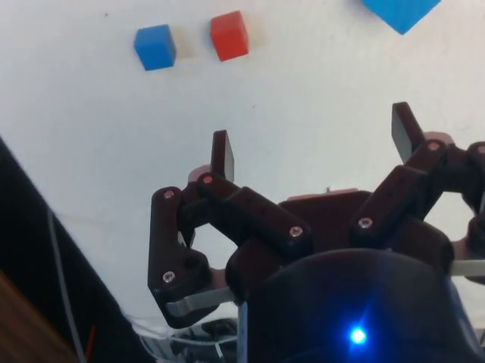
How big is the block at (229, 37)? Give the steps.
True span: about 4.0 cm
Edge pixels: (222, 14), (235, 57)
Apparent span = sqrt((235 - 222)^2 + (57 - 14)^2) = 45 px
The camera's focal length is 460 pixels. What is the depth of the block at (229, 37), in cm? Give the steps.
Distance from the camera = focal length * true span / apparent span = 460 * 4.0 / 45 = 40.9 cm
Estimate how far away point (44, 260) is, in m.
1.193
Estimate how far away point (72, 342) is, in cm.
108.8
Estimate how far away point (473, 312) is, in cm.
82.8
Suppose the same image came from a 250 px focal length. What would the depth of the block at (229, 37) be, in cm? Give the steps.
Distance from the camera = focal length * true span / apparent span = 250 * 4.0 / 45 = 22.2 cm
